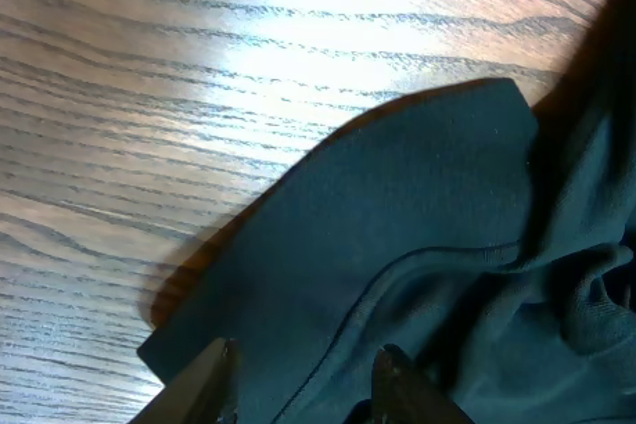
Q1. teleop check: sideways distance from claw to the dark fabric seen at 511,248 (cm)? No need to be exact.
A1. right by 8

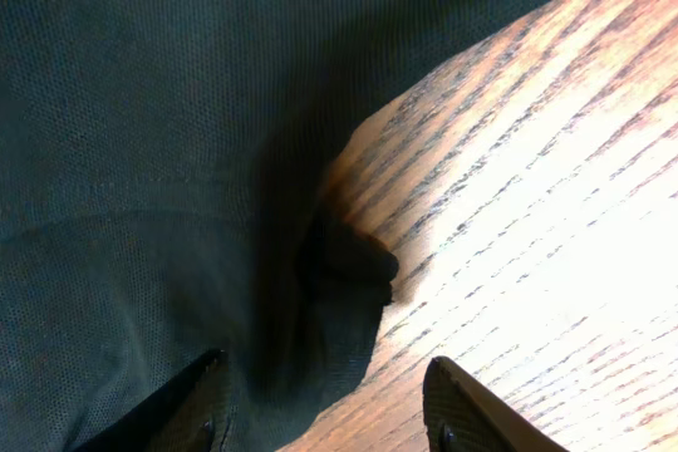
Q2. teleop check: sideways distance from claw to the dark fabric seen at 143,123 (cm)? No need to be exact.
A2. left by 4

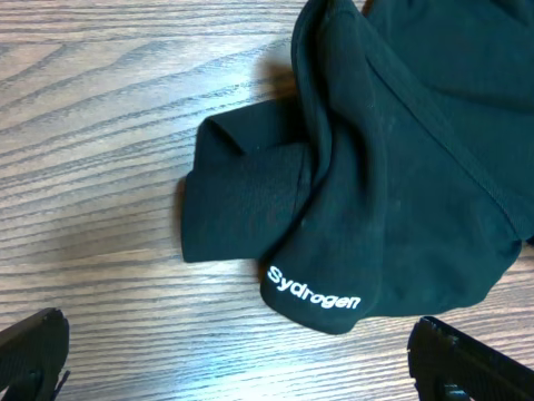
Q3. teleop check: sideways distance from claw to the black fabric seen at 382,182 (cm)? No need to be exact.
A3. right by 6

